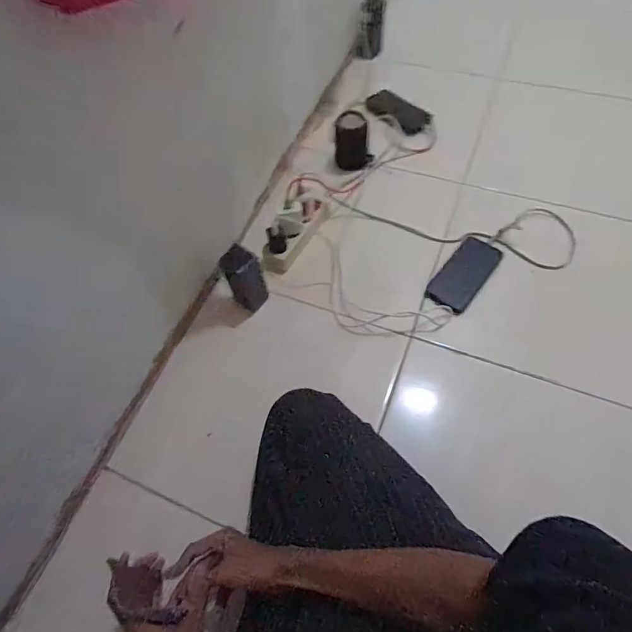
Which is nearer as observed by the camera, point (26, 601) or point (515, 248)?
point (26, 601)

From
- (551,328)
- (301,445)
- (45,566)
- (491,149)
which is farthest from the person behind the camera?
(491,149)

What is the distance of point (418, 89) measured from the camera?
1.070m

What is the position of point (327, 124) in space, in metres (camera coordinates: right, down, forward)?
(0.026, -0.465, 1.016)

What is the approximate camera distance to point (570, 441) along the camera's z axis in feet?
2.079

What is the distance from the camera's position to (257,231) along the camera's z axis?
913 millimetres

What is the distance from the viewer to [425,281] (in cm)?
78.8

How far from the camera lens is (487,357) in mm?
720

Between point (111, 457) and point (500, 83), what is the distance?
1.207 meters

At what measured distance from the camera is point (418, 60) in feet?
3.632

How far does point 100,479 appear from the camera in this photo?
663mm

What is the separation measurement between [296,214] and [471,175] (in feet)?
1.415

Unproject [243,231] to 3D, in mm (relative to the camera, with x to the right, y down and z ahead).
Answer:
(-152, -175, 869)

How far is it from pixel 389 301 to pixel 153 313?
0.412m

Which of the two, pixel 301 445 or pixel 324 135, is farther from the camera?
pixel 324 135

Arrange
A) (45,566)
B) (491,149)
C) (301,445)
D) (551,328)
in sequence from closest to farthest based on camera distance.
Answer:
(301,445) < (45,566) < (551,328) < (491,149)

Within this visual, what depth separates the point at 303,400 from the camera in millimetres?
578

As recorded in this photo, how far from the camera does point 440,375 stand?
0.706 metres

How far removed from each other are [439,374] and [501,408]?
109 mm

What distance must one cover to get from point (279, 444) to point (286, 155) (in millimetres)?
653

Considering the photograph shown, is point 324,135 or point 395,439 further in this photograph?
point 324,135

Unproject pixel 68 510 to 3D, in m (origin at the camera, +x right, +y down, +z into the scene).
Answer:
(-0.389, 0.306, 0.652)

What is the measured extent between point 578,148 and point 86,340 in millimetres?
1015
